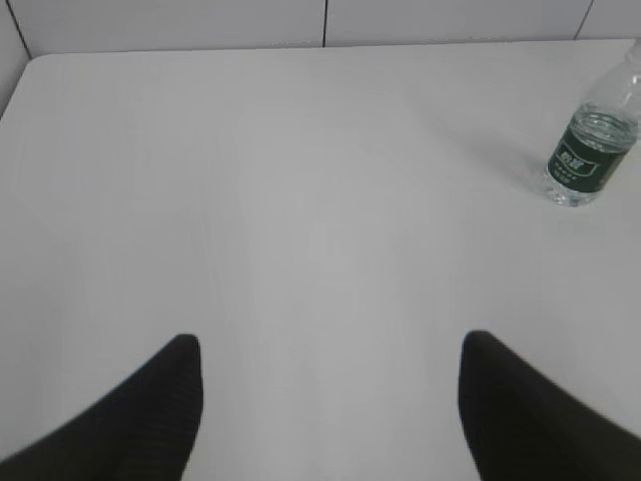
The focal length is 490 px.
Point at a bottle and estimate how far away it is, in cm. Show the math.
Location: (602, 132)
Endpoints: (579, 108), (633, 144)
Apparent size = √((633 − 579)² + (144 − 108)²) = 65 px
Real size ≈ 5.8 cm
Depth = focal length × real size ÷ apparent size = 490 × 5.8 ÷ 65 = 43.7 cm
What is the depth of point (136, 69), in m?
0.66
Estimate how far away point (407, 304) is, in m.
0.43
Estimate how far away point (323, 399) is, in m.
0.37
